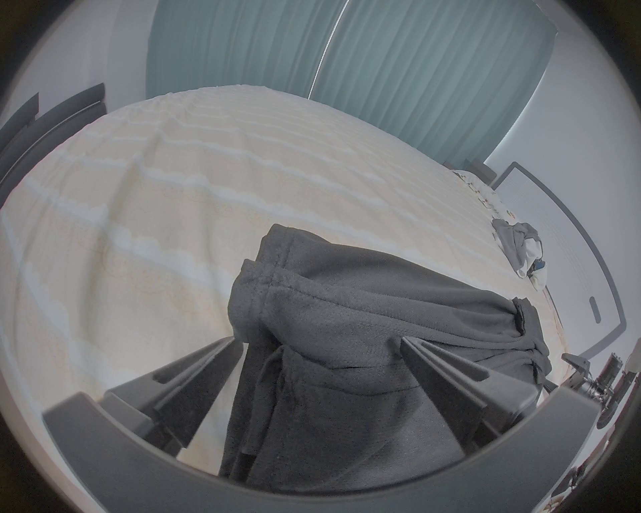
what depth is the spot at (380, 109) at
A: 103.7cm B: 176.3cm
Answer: A
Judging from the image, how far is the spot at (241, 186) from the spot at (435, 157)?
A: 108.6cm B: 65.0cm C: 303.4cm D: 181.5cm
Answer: D
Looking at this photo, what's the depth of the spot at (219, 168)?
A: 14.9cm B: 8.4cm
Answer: A
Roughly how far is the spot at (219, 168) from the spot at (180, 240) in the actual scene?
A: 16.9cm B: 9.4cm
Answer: B
